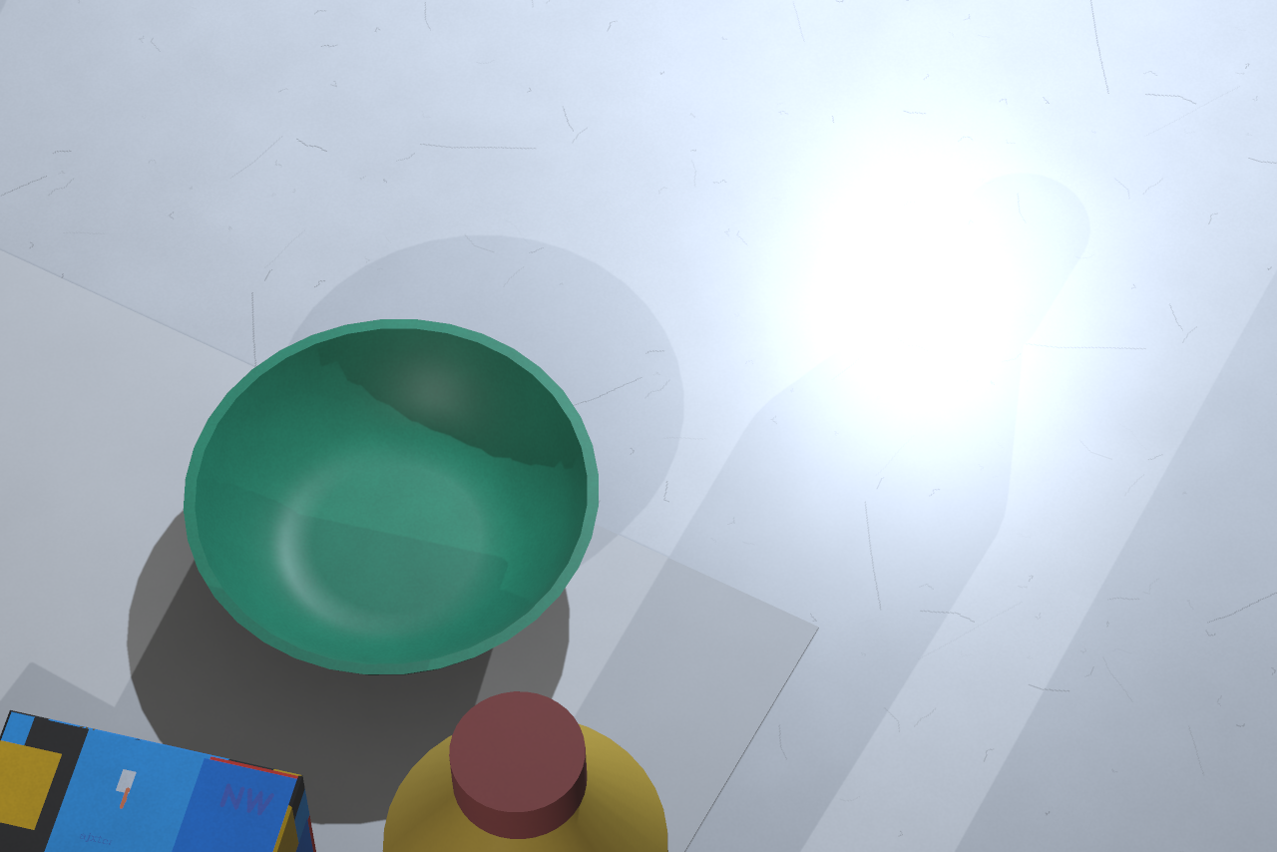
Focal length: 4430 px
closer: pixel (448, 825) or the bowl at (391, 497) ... Pixel (448, 825).
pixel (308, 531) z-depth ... 116.6 centimetres.
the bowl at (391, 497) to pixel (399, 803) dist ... 17.4 centimetres.
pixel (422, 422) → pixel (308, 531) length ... 4.3 centimetres.
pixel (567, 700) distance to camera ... 114.3 centimetres.
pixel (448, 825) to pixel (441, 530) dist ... 18.8 centimetres.
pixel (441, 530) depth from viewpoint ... 116.6 centimetres.
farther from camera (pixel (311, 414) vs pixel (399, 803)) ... Pixel (311, 414).
